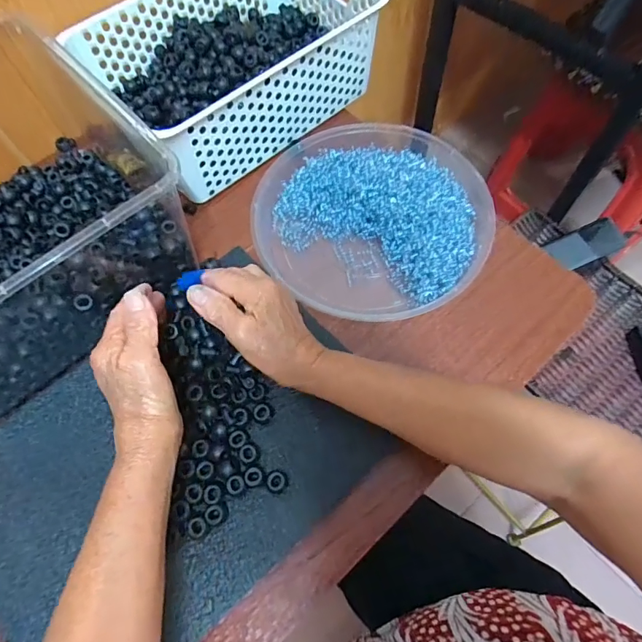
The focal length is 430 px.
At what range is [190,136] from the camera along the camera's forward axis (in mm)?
400

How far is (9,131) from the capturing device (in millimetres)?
495

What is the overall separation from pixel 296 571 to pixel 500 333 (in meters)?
0.27

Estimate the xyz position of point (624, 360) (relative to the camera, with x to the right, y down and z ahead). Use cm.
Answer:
(42.4, 5.5, 60.5)

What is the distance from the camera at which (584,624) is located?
0.34 m

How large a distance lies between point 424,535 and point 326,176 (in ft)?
1.33

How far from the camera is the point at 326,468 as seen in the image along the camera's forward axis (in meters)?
0.36

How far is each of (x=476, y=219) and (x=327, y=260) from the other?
15.5cm

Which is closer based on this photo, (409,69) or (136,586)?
(136,586)

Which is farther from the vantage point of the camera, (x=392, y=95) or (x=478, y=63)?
(x=478, y=63)

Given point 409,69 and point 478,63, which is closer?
point 409,69

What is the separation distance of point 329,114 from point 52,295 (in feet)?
1.20

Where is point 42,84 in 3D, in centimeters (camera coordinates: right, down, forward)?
(-30.9, -26.2, 47.9)

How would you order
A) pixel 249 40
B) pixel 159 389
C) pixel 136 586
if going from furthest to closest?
pixel 249 40, pixel 159 389, pixel 136 586

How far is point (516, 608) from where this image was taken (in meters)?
0.35

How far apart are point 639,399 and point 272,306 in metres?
0.54

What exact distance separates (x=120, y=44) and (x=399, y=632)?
655 mm

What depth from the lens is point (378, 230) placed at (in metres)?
0.44

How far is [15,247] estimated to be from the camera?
44.5cm

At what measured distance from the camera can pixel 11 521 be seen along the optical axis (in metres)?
0.35

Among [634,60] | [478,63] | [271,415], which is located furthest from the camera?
[478,63]

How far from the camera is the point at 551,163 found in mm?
1099

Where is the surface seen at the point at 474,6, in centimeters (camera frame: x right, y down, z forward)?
(24.7, -50.6, 69.4)
